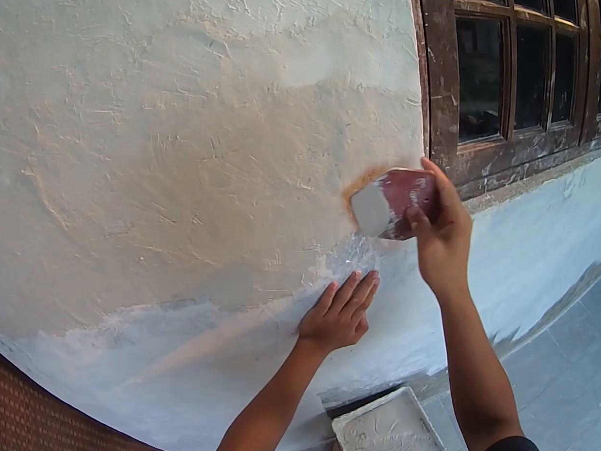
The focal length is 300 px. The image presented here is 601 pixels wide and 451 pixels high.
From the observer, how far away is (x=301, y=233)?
0.36 meters

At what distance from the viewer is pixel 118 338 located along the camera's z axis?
0.40 metres

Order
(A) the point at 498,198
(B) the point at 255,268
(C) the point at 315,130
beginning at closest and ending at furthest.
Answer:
(C) the point at 315,130 → (B) the point at 255,268 → (A) the point at 498,198

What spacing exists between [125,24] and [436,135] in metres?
0.39

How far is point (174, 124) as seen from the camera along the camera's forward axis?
0.25 metres

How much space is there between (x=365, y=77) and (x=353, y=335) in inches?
15.13

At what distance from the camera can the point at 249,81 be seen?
0.25 metres

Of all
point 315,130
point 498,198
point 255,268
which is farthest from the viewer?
point 498,198

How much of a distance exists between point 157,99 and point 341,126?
0.18 meters

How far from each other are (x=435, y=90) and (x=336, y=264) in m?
0.27

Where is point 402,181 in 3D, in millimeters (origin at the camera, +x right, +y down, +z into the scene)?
(109, -47, 301)

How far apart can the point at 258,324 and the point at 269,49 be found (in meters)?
0.38

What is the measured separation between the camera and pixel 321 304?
43.7 centimetres

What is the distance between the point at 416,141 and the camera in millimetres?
325

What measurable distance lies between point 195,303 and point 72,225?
20.1 centimetres

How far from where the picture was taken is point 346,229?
37.5 centimetres

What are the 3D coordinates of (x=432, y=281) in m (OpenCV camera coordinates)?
(0.141, 0.060, 0.290)

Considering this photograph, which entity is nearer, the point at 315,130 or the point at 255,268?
the point at 315,130

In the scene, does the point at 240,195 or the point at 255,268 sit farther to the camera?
the point at 255,268

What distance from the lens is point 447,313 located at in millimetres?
299

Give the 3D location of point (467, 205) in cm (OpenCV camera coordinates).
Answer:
(27.9, -3.2, 44.0)

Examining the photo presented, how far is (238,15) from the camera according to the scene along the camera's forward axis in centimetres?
20.6
